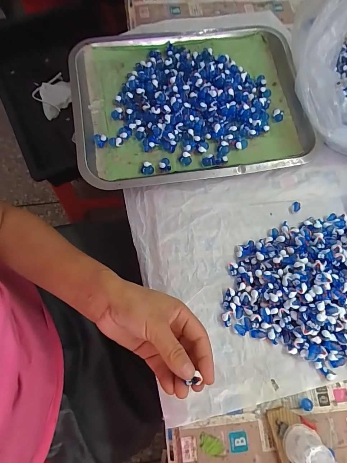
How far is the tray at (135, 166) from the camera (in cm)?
44.3
